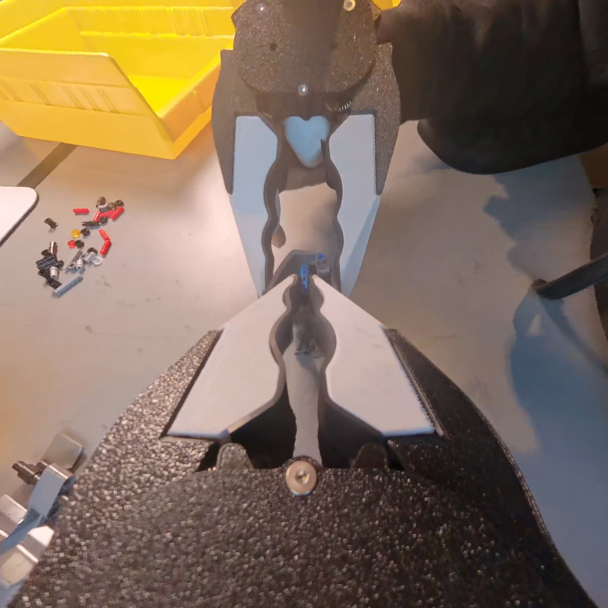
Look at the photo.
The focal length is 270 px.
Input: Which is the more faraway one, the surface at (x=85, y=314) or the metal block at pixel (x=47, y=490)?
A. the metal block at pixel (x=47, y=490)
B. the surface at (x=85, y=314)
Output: B
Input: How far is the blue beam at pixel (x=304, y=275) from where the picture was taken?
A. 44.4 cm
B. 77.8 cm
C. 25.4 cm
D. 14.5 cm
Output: D
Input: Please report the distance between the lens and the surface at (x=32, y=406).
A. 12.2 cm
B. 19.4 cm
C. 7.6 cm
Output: B
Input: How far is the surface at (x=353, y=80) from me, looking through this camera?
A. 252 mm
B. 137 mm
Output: B
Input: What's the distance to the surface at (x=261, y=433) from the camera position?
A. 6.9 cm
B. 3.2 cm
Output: A
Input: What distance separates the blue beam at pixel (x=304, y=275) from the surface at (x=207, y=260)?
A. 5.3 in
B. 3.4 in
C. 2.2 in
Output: A
